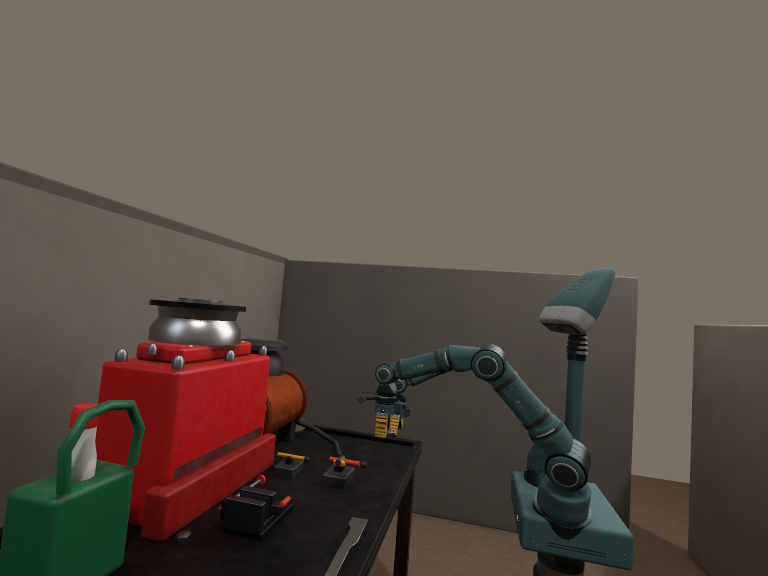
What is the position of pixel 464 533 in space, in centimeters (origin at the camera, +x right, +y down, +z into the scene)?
(56.9, 173.4, 283.9)

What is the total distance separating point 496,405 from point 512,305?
756mm

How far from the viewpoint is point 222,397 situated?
4.809 feet

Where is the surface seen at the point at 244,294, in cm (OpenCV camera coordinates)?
(-101.3, 4.7, 291.8)

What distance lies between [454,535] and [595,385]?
4.748ft

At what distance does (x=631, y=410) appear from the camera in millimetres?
2795

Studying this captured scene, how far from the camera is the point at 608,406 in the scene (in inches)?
111.37

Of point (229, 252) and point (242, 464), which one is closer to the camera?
point (242, 464)

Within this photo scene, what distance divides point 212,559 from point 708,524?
3.034 metres

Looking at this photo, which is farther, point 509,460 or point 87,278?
point 509,460

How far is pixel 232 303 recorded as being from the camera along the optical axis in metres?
2.783

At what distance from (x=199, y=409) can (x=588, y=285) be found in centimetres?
135.7

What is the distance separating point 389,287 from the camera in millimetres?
3258

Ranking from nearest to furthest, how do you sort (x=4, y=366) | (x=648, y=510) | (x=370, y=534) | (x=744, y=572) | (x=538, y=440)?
(x=538, y=440), (x=370, y=534), (x=4, y=366), (x=744, y=572), (x=648, y=510)

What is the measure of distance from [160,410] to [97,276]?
908 mm

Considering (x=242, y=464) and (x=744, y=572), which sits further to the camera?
(x=744, y=572)

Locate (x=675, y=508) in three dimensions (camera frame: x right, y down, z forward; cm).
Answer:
(256.5, 194.0, 353.6)

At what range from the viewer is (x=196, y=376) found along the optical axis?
4.335ft

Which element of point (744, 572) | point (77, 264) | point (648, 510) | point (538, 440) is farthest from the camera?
point (648, 510)

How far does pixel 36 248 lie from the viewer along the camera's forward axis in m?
1.538

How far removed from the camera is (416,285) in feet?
10.529

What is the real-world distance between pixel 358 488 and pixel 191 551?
26.30 inches

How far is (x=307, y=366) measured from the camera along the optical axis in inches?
132.34
